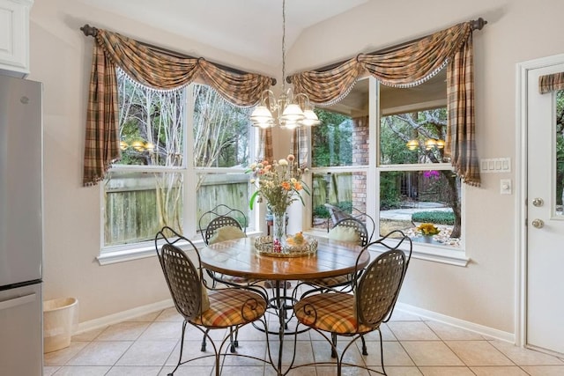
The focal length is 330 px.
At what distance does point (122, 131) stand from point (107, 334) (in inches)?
70.9

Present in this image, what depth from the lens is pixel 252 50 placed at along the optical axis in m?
3.98

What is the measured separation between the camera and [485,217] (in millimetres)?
2730

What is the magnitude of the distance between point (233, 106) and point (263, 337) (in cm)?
263

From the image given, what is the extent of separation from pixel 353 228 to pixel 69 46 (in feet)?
9.42

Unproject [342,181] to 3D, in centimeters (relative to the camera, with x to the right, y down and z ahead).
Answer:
(71, -7, 389)

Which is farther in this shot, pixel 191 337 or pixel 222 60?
pixel 222 60

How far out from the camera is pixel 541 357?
239cm

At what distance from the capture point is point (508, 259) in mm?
2611

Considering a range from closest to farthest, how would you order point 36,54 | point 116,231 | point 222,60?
1. point 36,54
2. point 116,231
3. point 222,60

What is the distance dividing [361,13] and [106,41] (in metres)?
2.51

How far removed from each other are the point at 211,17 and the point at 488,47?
8.53 feet

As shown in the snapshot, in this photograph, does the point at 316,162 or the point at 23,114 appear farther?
the point at 316,162

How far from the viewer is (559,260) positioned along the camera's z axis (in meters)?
2.39

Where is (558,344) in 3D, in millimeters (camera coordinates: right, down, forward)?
(2018, 1146, 2400)

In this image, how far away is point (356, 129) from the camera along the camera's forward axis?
12.2 ft

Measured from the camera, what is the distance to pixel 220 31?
11.8 ft

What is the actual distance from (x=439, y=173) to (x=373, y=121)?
2.88ft

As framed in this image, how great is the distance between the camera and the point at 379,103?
3492 millimetres

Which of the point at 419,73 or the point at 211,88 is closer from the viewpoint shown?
the point at 419,73

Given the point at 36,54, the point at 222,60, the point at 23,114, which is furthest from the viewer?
the point at 222,60

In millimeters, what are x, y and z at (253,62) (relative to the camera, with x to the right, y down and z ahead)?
(-355, -1562, 4074)

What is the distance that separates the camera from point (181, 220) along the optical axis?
11.7 ft
